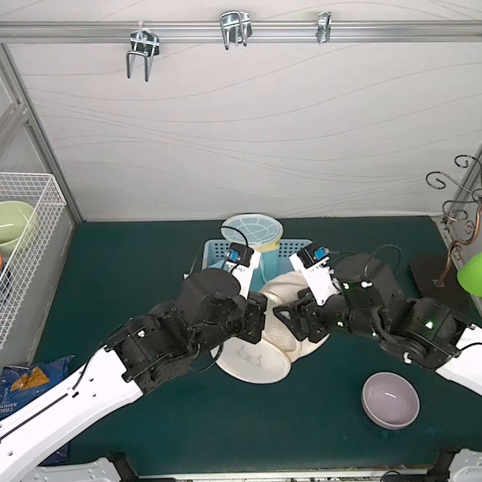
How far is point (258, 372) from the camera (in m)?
0.752
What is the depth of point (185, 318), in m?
0.494
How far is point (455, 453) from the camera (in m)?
0.665
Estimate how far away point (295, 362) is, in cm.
73.7
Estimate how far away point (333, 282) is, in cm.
52.3
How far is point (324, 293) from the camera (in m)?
0.612
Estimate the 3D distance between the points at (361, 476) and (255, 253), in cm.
53.1
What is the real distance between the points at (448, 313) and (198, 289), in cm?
31.7
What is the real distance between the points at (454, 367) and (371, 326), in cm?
11.3
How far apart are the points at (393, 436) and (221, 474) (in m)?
0.370
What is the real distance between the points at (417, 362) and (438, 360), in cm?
2.3
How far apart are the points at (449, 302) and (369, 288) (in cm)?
65.5
